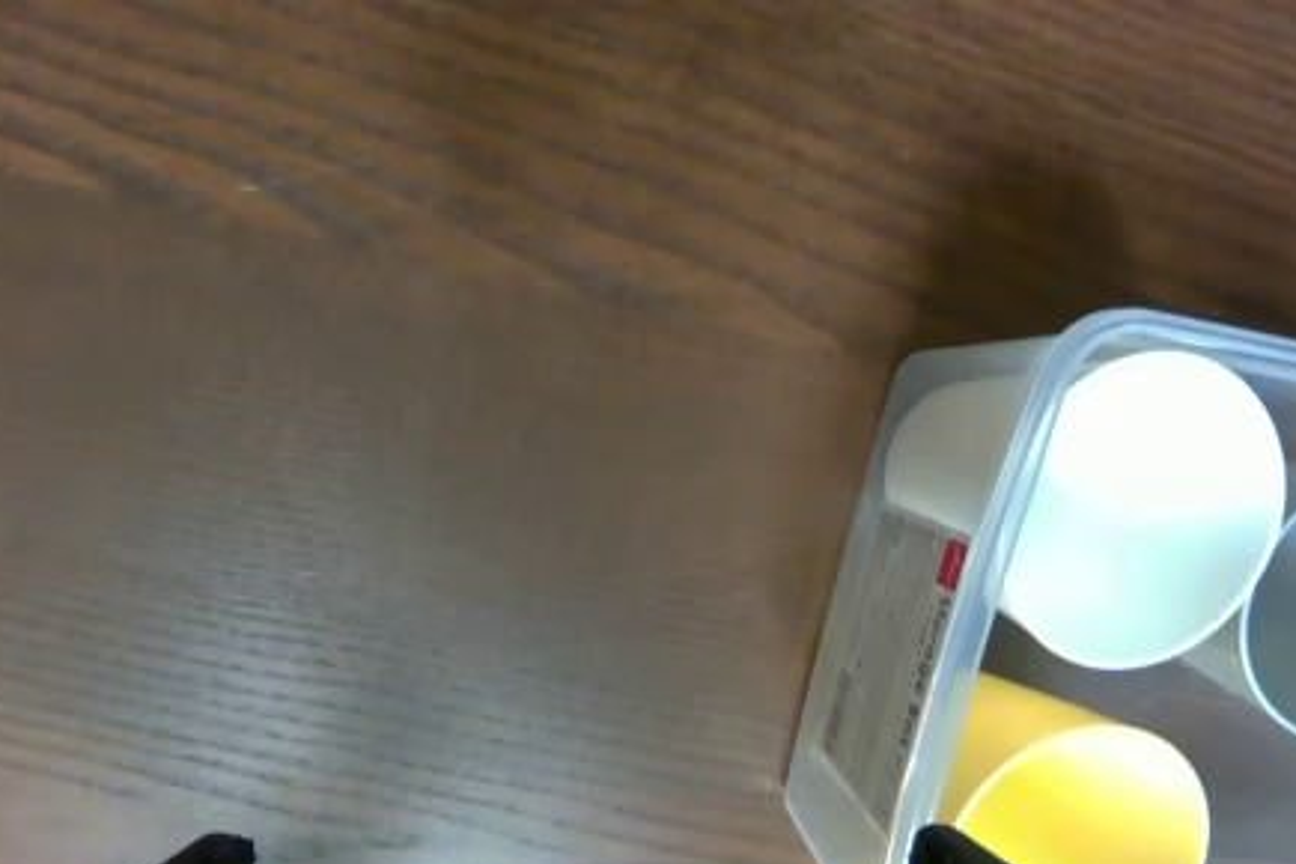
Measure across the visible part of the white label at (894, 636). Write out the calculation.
Real size ≈ 7.9 cm
Edge pixels: (852, 789), (926, 522)
Apparent size = sqrt((926 - 852)^2 + (789 - 522)^2) = 277 px
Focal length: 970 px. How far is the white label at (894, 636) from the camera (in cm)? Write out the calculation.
Distance = focal length * real size / apparent size = 970 * 7.9 / 277 = 27.7 cm
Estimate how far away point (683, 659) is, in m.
0.32
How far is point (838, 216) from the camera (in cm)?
29.5
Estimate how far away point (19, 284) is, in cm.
26.8
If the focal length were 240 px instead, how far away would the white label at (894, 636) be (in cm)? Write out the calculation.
Distance = focal length * real size / apparent size = 240 * 7.9 / 277 = 6.8 cm
